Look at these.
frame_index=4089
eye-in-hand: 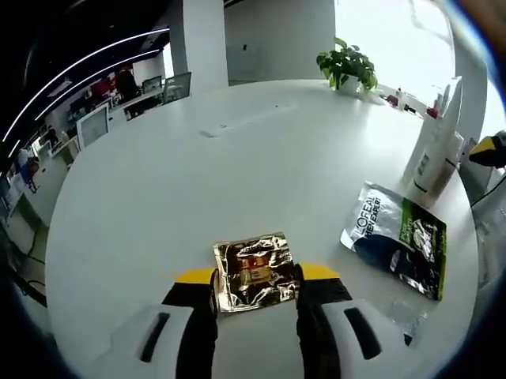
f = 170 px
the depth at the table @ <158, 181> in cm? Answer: 21.5 centimeters
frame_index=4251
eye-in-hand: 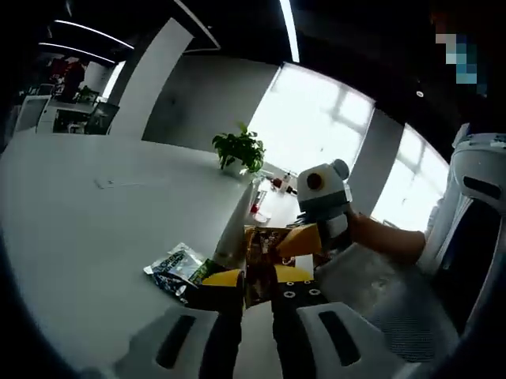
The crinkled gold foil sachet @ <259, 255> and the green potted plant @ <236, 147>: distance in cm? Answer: 100.2 centimeters
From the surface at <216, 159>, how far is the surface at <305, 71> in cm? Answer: 232.5 centimeters
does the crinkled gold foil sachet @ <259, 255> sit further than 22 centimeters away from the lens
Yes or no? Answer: no
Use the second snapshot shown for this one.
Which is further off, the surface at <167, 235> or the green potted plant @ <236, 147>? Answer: the green potted plant @ <236, 147>
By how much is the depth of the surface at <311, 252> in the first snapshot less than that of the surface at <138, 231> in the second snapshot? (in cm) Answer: 13.2 centimeters
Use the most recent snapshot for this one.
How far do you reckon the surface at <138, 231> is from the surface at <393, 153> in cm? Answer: 311.5 centimeters
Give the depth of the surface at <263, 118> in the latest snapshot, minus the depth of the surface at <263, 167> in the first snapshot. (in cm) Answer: 233.7 centimeters
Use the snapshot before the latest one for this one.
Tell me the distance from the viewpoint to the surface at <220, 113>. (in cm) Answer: 41.3 centimeters
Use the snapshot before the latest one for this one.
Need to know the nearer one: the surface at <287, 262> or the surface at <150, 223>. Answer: the surface at <287, 262>
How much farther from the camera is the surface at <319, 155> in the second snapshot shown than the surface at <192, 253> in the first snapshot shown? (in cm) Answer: 227.1 centimeters
